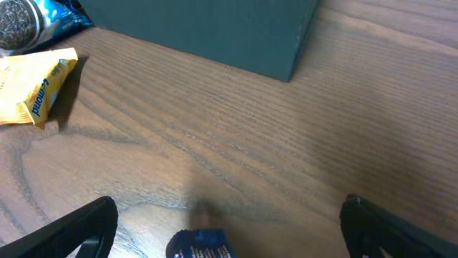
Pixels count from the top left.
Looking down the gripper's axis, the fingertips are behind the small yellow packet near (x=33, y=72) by 0.105 meters.
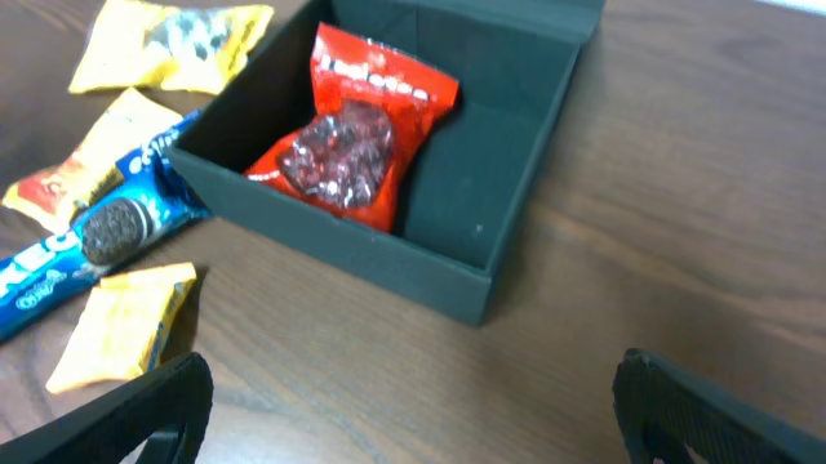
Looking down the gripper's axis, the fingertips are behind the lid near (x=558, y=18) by 0.249 meters.
